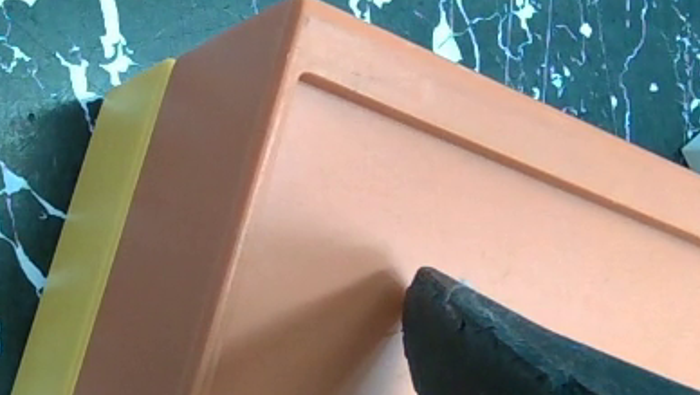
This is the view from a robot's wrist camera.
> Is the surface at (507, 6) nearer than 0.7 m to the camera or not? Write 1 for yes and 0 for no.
1
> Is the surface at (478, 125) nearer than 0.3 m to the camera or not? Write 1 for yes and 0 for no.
1
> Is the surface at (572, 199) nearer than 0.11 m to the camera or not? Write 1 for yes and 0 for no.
0
